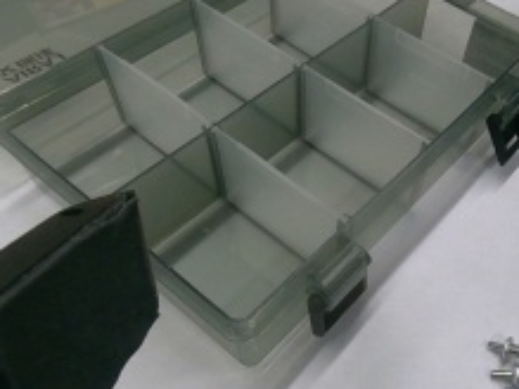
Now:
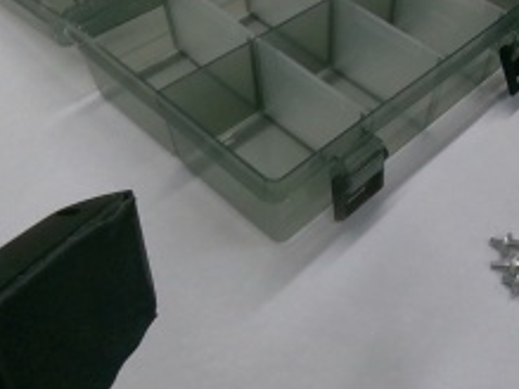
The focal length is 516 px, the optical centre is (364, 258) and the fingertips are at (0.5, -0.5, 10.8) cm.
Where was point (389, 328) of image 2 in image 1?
out of view
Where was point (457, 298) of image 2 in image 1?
out of view
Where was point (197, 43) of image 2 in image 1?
[147, 121]
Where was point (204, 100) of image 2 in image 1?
[152, 198]
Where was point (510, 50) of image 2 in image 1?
[499, 120]
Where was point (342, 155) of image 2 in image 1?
[318, 272]
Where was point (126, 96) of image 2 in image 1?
[64, 193]
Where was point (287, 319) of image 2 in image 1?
out of view
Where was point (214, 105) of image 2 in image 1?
[168, 202]
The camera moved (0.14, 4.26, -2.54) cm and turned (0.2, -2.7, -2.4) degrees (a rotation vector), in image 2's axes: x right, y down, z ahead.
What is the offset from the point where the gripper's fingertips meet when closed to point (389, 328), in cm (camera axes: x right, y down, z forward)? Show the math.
Match in image 1: out of view, so can't triangulate
Depth by eye ~ 19.2 cm
Right of the camera = (x - centre x) * depth / focal length = (389 - 364) * 19.2 / 516 = 0.9 cm
Down from the camera = (y - centre y) * depth / focal length = (328 - 258) * 19.2 / 516 = 2.6 cm
Offset = (right, down, depth) - fingertips = (0.9, 2.6, 19.2) - (0.5, -0.5, 10.8) = (0.4, 3.1, 8.4) cm
Would the fingertips close on that exact spot? no
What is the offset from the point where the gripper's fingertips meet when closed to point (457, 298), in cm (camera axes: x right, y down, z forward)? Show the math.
Match in image 1: out of view, so can't triangulate
Depth by eye ~ 20.2 cm
Right of the camera = (x - centre x) * depth / focal length = (457 - 364) * 20.2 / 516 = 3.6 cm
Down from the camera = (y - centre y) * depth / focal length = (298 - 258) * 20.2 / 516 = 1.6 cm
Offset = (right, down, depth) - fingertips = (3.6, 1.6, 20.2) - (0.5, -0.5, 10.8) = (3.1, 2.1, 9.4) cm
Would the fingertips close on that exact spot? no
